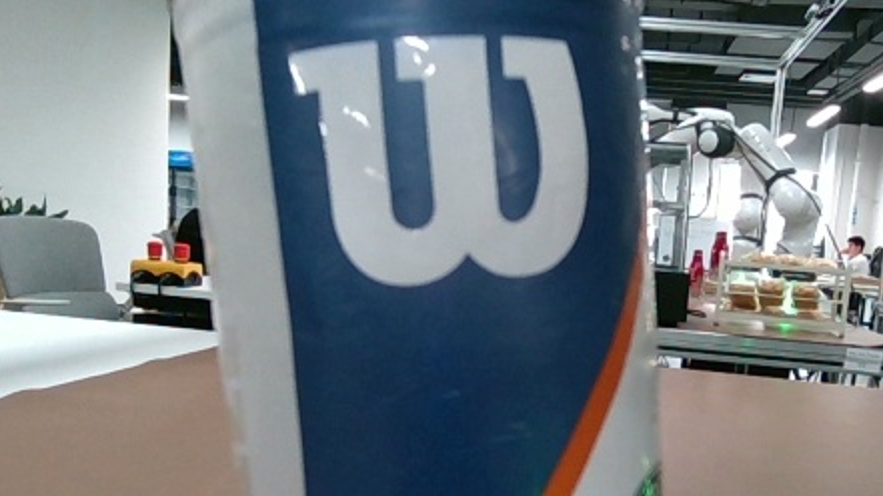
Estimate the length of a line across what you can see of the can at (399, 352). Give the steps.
True size ≈ 5.7 cm
Opposite edges: (222, 360), (650, 342)
Size in pixels = √((650 − 222)² + (360 − 342)²) = 428 px
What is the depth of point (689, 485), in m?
0.589
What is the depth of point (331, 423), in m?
0.095
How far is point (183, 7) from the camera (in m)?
0.096
